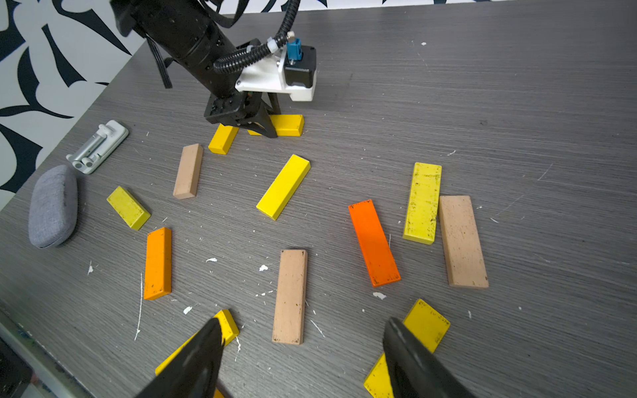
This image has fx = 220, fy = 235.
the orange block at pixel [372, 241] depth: 10 inches
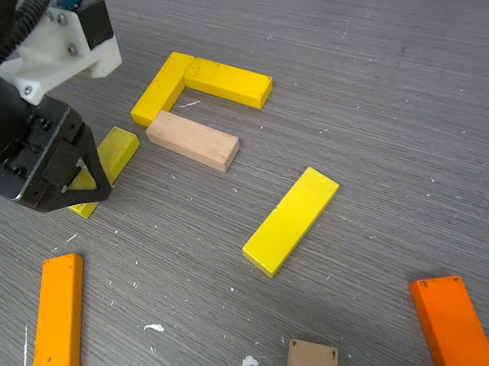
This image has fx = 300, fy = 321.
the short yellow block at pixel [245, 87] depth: 12 inches
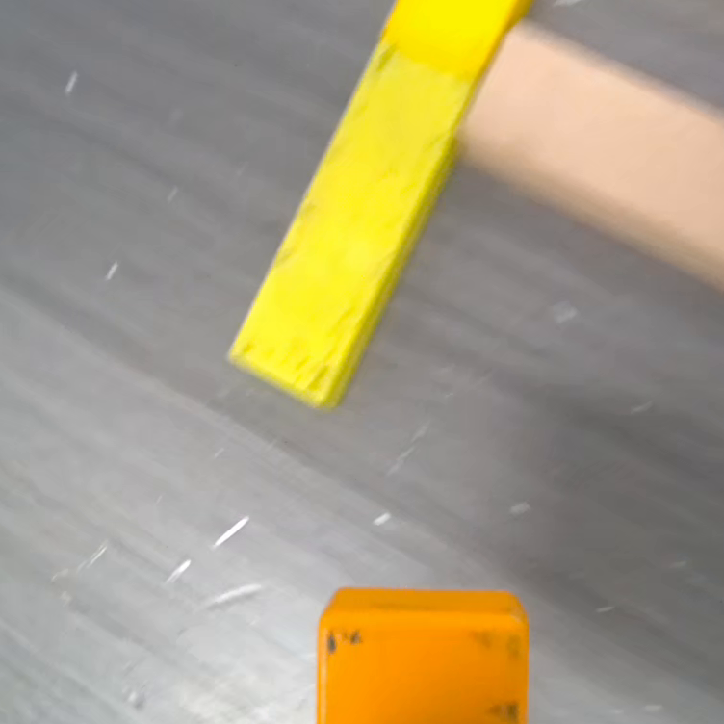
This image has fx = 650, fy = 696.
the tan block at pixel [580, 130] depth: 6 inches
